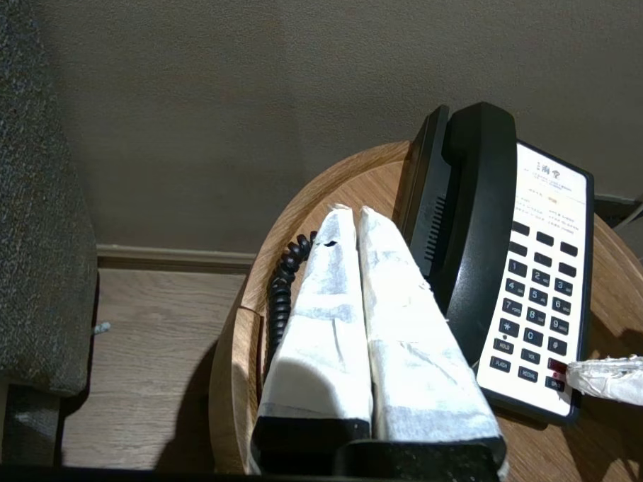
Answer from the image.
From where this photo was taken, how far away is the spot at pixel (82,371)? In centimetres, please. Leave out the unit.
65.0

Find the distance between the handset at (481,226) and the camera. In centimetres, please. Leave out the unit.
29.6

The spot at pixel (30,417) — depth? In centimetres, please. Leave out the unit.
51.6

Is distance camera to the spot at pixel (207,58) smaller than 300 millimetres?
nope

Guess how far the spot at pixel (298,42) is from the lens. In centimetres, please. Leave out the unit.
41.4

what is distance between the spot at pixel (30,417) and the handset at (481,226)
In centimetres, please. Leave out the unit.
53.1

